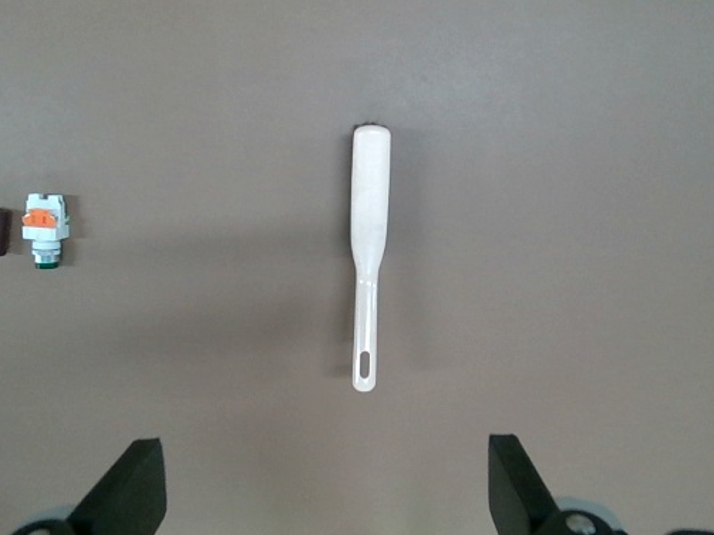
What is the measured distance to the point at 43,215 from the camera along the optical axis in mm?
611

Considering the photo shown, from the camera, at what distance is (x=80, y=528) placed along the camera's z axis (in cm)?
11.7

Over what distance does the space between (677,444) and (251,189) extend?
0.610 metres

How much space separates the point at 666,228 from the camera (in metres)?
0.625

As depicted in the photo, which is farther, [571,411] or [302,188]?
[571,411]

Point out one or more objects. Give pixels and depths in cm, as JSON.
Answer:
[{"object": "brush", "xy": [369, 236], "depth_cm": 58.4}]

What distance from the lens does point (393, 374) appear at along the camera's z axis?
26.42 inches

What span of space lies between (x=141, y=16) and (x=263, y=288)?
0.326 metres

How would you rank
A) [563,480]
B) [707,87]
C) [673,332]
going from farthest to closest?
1. [563,480]
2. [673,332]
3. [707,87]

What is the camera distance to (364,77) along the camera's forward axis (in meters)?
0.592

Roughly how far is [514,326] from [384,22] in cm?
37.6

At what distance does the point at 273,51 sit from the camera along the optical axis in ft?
1.924

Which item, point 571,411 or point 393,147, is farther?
point 571,411

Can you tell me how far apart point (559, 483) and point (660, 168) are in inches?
15.92

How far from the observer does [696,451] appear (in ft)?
2.262

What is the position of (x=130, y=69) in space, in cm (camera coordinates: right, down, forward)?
(-24.8, -21.7, 59.3)

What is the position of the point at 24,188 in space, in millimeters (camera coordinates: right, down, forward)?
(-380, -90, 626)

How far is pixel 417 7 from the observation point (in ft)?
1.882
